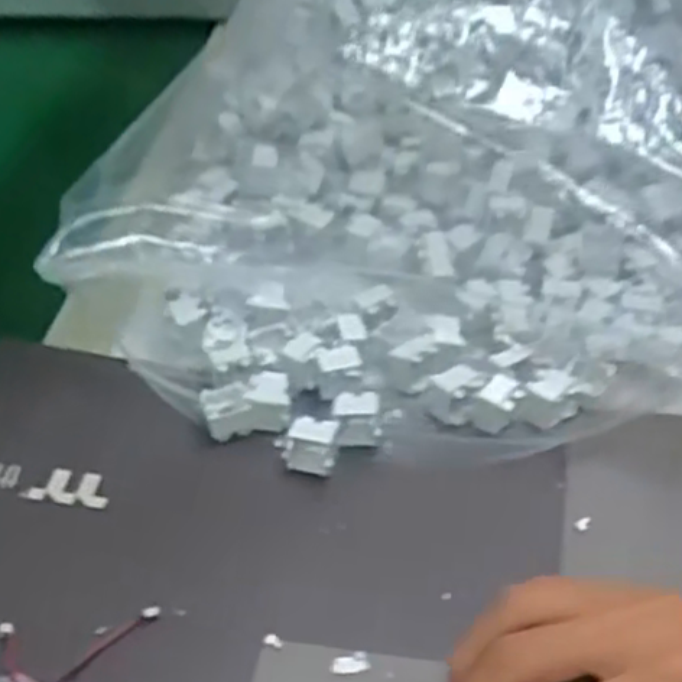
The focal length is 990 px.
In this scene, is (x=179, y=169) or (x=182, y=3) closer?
(x=179, y=169)

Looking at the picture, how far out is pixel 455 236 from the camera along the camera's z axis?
20.75 inches

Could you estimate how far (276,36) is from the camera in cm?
57.9

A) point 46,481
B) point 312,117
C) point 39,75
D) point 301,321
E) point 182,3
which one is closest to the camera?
point 46,481

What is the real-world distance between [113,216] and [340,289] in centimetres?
11.3

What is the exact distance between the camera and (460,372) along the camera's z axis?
44.6cm

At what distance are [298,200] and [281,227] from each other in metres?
0.020

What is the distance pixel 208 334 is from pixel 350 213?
11.6cm

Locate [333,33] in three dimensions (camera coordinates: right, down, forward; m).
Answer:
(-0.004, -0.165, 0.574)

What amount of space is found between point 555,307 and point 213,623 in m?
0.227

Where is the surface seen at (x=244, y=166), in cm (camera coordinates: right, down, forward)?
(-5.2, -9.3, 56.5)

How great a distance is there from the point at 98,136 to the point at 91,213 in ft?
1.660

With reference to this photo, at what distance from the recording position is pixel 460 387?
438 mm

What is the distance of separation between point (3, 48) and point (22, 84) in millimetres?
53

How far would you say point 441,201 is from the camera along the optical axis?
1.778 ft

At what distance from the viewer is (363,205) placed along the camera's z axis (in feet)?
1.799

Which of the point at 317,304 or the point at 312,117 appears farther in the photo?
the point at 312,117

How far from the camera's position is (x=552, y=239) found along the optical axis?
51.7 centimetres

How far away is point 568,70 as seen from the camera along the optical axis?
54.7 cm

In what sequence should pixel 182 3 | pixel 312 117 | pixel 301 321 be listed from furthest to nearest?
pixel 182 3, pixel 312 117, pixel 301 321

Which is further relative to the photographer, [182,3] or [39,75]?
[39,75]

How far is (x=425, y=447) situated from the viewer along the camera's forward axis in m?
0.437

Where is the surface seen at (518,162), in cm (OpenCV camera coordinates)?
(9.1, -8.9, 52.3)
